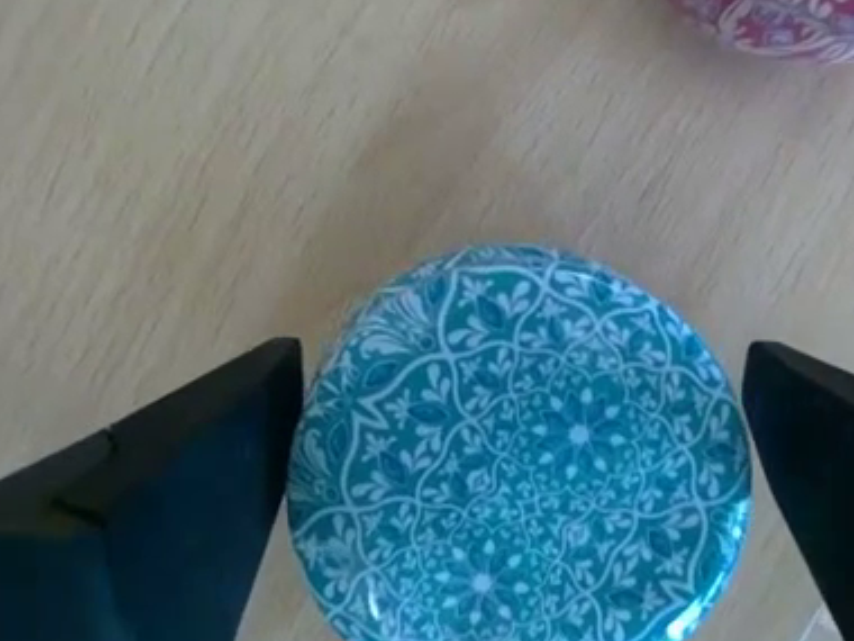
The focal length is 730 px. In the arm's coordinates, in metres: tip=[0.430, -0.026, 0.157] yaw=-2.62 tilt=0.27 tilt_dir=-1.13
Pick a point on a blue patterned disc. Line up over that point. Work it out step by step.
Blue patterned disc: pixel (520, 484)
Going straight down, the gripper lands at: (535, 373)
Gap right in the picture ≈ -0.005 m
Gap up in the picture ≈ -0.010 m
Picture right, in the arm's axes = (cos(yaw), sin(yaw)) = (cos(-2.62), sin(-2.62)) = (-0.867, -0.498)
Picture up, in the arm's axes = (-sin(yaw), cos(yaw)) = (0.498, -0.867)
Move = gap right · picture right + gap up · picture up = -0.005 · (-0.867, -0.498) + (-0.010) · (0.498, -0.867) = (-0.001, 0.011) m
New position = tip + move = (0.430, -0.026) + (-0.001, 0.011) = (0.429, -0.015) m
Length of the move = √((-0.001)² + 0.011²) = 0.011 m
Lined up before moving (within 0.02 m)? 0.011 < 0.02, so yes
